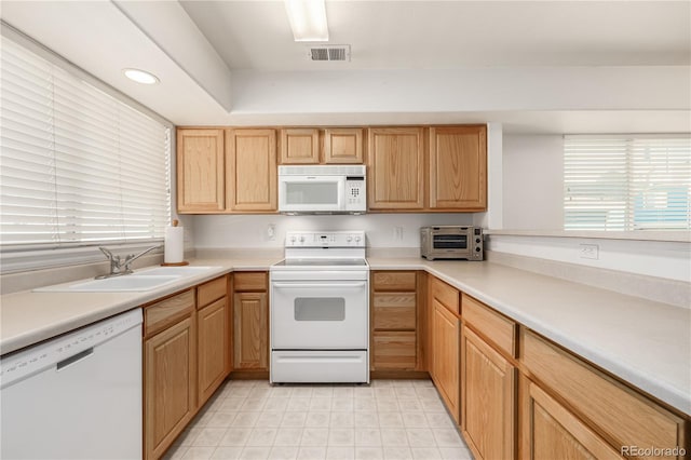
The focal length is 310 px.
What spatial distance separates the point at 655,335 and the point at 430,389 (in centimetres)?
178

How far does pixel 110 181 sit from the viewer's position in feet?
6.51

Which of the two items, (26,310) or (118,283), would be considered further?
(118,283)

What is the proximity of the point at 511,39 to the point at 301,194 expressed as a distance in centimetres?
187

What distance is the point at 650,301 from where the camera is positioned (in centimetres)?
112

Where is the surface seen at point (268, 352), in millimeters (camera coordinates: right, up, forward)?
(-596, -947, 2377)

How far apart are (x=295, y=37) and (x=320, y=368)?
7.34ft

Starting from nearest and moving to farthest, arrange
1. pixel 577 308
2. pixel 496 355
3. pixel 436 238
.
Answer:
pixel 577 308
pixel 496 355
pixel 436 238

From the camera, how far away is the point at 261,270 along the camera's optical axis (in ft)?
7.88

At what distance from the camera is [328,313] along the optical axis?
2.34 metres

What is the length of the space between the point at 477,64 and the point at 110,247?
2893 mm

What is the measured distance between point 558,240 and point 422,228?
1.27m

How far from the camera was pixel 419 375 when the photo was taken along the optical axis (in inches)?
96.4

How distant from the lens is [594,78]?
94.4 inches

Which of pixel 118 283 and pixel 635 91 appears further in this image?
pixel 635 91

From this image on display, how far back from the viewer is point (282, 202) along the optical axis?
2639 millimetres

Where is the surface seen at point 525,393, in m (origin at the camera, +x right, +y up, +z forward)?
(0.61, -0.56, 1.05)

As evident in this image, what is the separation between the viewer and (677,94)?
2.38 meters

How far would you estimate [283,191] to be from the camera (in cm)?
263

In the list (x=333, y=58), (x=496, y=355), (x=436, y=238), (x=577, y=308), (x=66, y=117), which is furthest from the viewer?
(x=436, y=238)

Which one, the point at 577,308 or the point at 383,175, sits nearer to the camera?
the point at 577,308

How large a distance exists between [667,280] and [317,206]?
6.91 feet

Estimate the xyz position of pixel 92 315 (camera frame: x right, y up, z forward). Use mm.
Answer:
(-857, -290, 1041)
